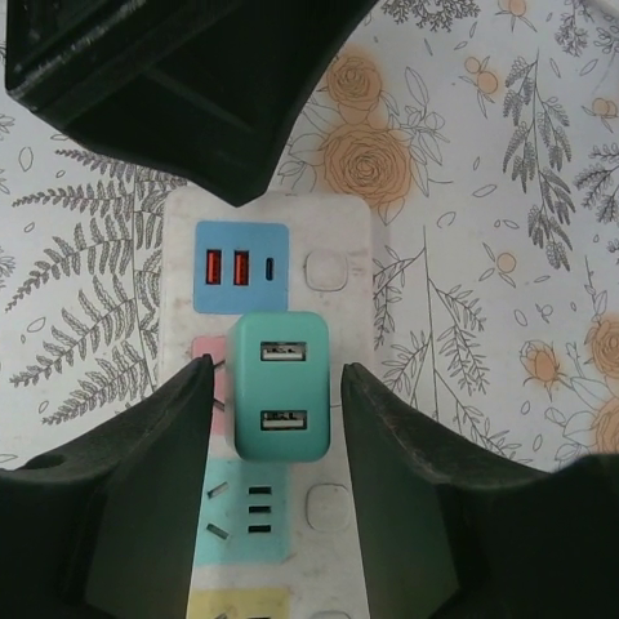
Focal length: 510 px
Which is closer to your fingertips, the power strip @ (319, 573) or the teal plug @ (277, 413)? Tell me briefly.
the teal plug

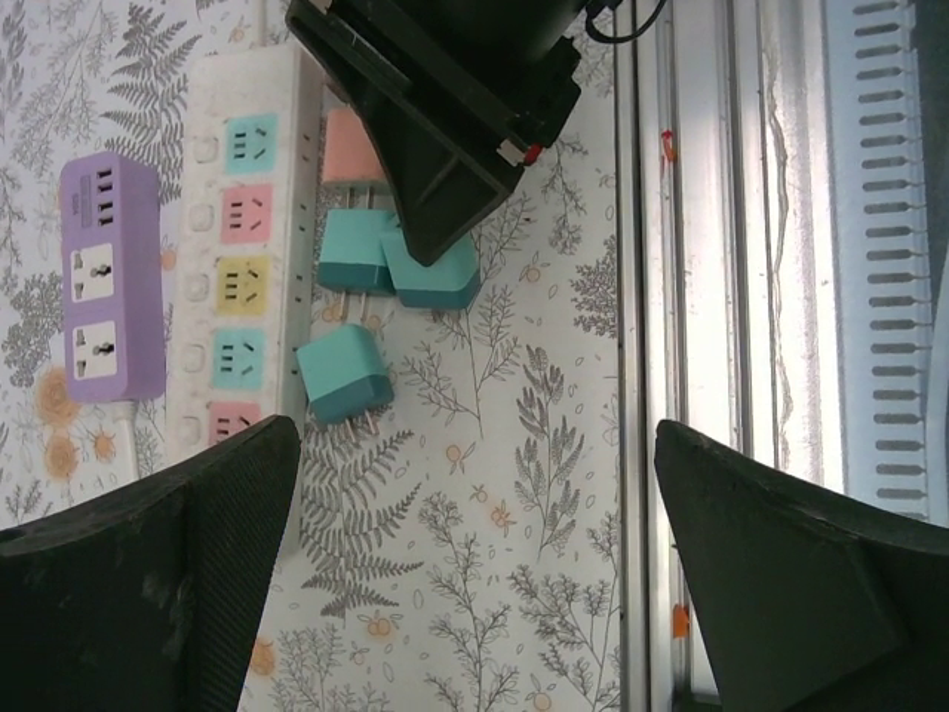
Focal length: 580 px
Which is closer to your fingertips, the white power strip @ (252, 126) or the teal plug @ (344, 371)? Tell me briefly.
the teal plug

